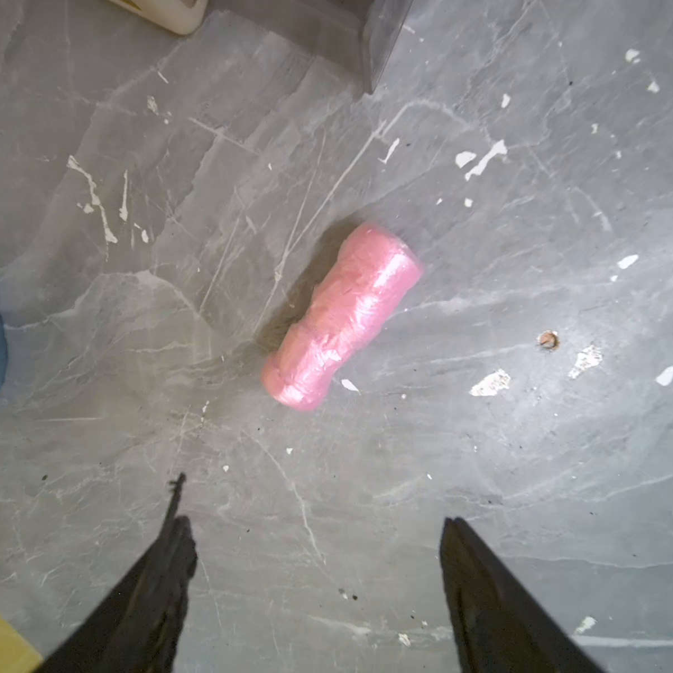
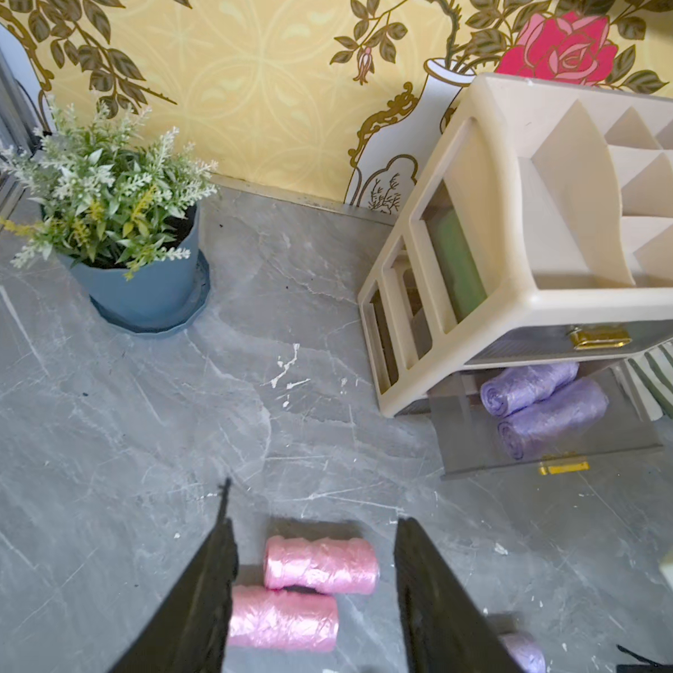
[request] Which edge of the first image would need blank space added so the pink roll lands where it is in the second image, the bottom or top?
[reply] Top
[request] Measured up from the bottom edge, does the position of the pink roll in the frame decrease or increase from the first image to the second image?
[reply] Decrease
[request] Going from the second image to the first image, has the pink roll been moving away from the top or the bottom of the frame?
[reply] The bottom
